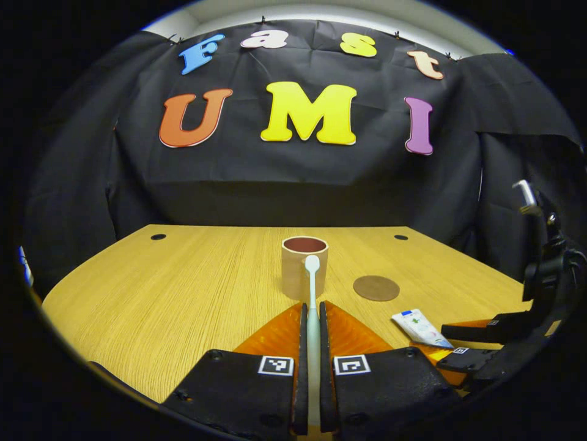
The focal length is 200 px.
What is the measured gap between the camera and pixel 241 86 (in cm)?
57.8

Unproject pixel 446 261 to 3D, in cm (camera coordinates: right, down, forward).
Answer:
(42.1, 12.8, 41.2)

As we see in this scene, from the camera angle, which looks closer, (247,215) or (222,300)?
(222,300)

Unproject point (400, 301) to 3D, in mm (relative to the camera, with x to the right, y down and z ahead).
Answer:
(179, 157, 272)

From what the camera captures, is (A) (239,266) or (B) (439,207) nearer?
(A) (239,266)

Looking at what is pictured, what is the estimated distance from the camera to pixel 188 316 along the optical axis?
228 mm

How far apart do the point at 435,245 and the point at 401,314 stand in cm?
46.4

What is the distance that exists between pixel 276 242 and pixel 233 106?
0.585 metres

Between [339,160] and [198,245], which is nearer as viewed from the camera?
[198,245]

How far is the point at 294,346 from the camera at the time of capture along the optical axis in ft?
0.253

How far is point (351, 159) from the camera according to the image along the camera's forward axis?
0.643m

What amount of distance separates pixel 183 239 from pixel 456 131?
119.5cm

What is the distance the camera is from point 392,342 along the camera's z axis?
183mm

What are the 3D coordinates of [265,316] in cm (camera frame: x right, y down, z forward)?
(-4.5, 15.7, 25.2)

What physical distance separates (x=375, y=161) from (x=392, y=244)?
13.50 inches

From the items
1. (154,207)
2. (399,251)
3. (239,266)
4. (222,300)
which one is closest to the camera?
(222,300)

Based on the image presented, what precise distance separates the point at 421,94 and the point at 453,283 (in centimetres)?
86.5

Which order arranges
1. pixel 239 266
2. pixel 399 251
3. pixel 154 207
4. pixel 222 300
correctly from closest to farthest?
pixel 222 300
pixel 239 266
pixel 399 251
pixel 154 207

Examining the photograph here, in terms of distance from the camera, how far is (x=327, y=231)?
665 mm

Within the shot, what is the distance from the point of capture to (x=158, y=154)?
58.1 cm

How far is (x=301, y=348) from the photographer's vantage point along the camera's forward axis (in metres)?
0.074

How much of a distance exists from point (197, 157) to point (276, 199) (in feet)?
1.116

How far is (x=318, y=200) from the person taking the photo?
67.7 centimetres
